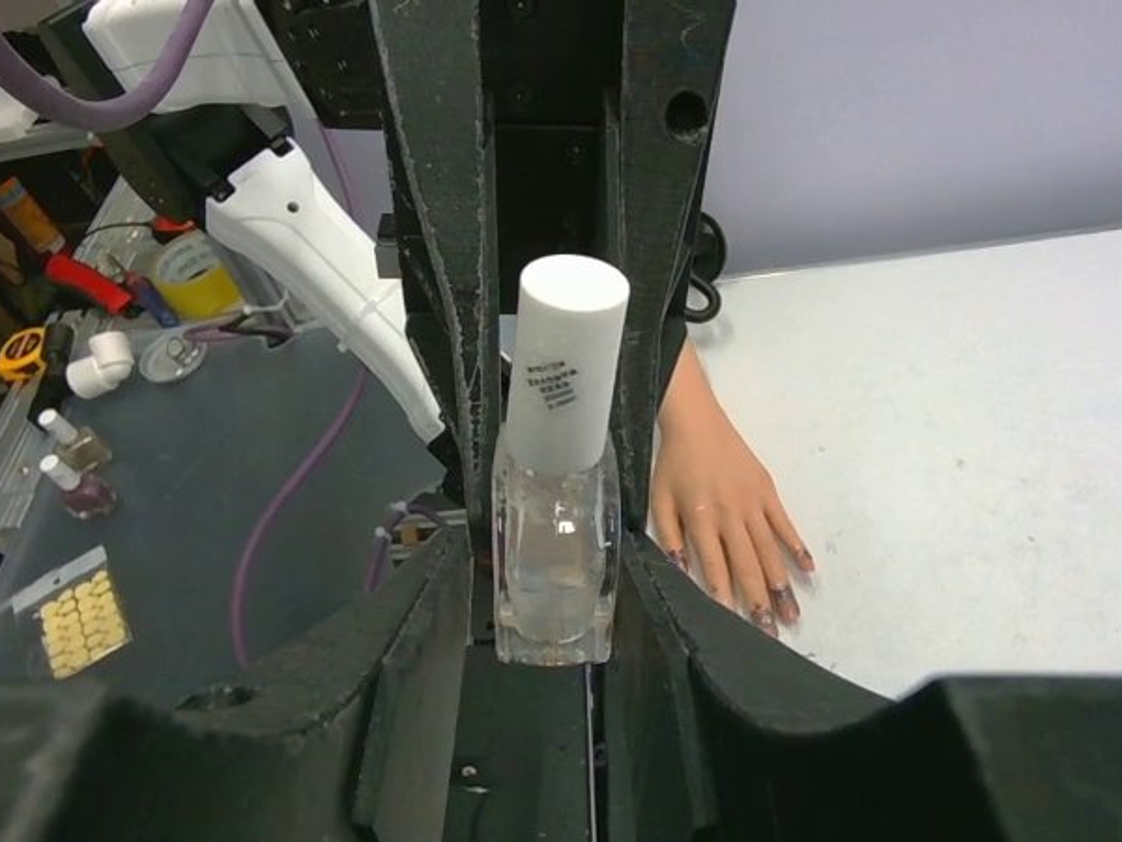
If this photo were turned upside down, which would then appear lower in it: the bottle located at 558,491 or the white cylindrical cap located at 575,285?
the white cylindrical cap
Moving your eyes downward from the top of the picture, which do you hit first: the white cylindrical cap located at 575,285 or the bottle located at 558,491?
the white cylindrical cap
